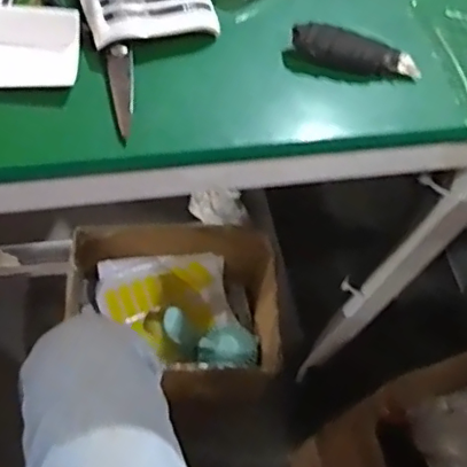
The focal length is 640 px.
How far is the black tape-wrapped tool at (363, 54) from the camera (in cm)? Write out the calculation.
Edges: (291, 37), (419, 70)
True size across the view ≈ 9.8 cm
Apparent size = √((419 − 291)² + (70 − 37)²) = 132 px
Depth = focal length × true size ÷ apparent size = 640 × 9.8 ÷ 132 = 47.5 cm
